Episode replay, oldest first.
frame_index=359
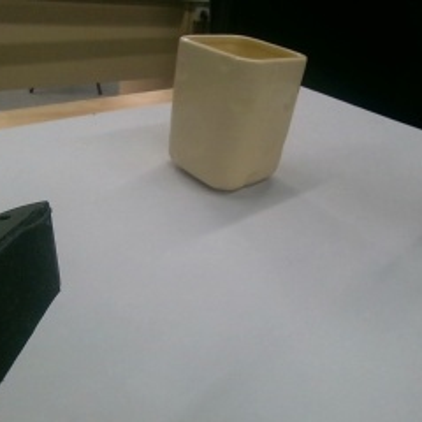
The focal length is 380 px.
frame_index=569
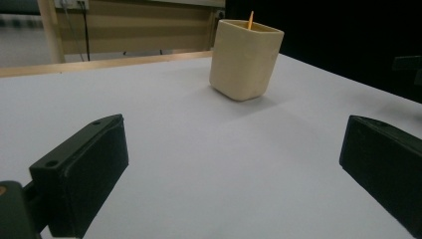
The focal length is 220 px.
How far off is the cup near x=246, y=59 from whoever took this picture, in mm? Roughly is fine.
310 millimetres
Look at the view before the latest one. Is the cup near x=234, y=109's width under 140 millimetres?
yes
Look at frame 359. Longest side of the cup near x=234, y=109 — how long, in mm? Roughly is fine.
141 millimetres
